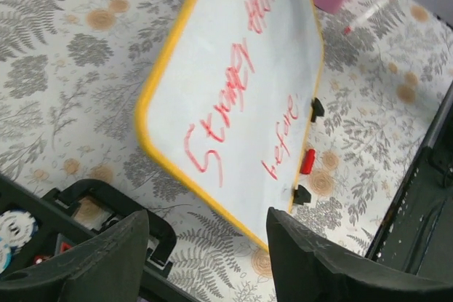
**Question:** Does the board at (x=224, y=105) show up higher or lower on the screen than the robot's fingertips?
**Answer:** higher

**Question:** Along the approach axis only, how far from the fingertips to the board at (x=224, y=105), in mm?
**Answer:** 132 mm

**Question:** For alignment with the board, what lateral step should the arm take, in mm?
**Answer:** right: 13 mm

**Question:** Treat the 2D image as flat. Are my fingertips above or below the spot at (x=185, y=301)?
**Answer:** above

